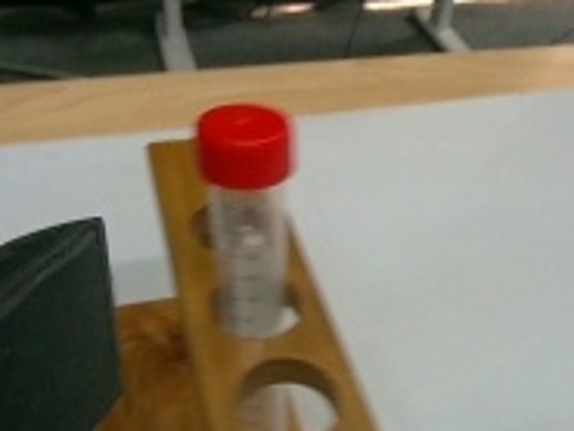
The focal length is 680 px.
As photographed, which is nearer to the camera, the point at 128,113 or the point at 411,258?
the point at 411,258

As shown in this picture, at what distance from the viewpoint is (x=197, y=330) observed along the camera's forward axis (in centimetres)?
16.3

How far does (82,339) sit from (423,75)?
1.422ft

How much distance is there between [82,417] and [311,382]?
0.081 metres

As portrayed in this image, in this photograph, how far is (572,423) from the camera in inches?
9.53

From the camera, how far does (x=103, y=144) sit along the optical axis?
1.188ft

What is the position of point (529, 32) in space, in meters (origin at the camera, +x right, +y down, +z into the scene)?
(0.732, -0.555, 1.964)

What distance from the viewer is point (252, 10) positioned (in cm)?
193.5

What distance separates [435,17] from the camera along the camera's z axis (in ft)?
6.086

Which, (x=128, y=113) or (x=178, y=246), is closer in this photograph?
(x=178, y=246)

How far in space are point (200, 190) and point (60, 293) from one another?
124mm

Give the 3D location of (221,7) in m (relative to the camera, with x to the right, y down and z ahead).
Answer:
(-0.175, -0.581, 1.931)

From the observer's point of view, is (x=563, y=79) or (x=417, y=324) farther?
(x=563, y=79)

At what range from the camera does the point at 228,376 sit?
0.152 meters

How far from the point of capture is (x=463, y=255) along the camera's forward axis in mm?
311

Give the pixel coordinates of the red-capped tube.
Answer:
[243, 221]

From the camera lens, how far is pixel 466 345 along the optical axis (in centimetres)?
26.9

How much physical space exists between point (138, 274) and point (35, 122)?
0.533 ft
